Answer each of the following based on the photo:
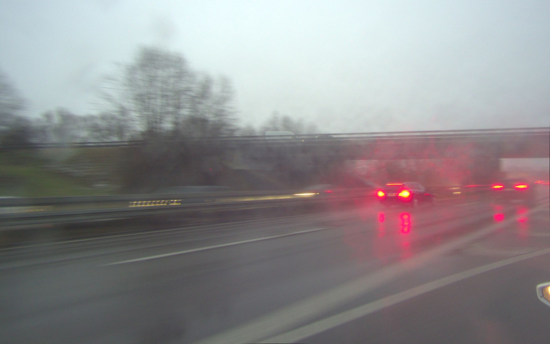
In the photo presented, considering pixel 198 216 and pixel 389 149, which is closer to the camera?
pixel 198 216

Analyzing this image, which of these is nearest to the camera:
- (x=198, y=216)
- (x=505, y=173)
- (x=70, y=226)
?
(x=70, y=226)

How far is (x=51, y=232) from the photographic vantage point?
27.2ft

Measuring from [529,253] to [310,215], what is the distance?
696 centimetres

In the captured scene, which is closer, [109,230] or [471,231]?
[471,231]

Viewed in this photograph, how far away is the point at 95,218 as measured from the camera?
8883mm

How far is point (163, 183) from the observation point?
2855 cm

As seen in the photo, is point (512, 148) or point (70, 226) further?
point (512, 148)

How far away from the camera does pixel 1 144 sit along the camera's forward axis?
93.6 feet

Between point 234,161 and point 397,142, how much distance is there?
72.7 feet

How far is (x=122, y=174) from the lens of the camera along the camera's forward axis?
29.1m

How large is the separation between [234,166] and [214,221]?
29249 mm

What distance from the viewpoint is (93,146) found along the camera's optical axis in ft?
137

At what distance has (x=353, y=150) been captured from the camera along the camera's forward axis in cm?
3897

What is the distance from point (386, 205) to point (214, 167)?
20952 millimetres

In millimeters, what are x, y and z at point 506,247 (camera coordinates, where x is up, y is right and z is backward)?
(-1458, 4747, -5838)

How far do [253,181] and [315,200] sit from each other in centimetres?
2191

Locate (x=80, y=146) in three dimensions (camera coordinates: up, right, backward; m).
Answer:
(3.90, -29.04, -41.74)

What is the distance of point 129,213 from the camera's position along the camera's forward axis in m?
9.56

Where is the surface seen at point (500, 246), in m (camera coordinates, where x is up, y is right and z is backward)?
(-1.46, 4.69, -5.92)

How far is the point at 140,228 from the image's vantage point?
9.52m

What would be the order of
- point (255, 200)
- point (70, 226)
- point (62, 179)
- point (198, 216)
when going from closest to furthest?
point (70, 226)
point (198, 216)
point (255, 200)
point (62, 179)

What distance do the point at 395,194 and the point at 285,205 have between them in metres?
5.86
